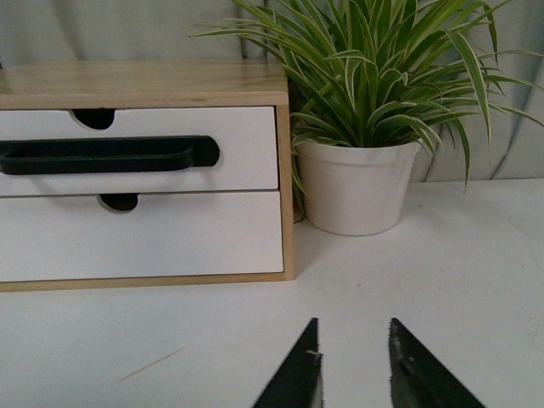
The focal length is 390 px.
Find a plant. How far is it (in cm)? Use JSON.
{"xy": [368, 70], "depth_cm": 41.3}
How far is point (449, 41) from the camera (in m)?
0.440
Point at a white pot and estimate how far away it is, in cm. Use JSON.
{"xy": [355, 186], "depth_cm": 49.1}
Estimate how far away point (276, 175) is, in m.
0.381
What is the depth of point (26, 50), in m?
0.518
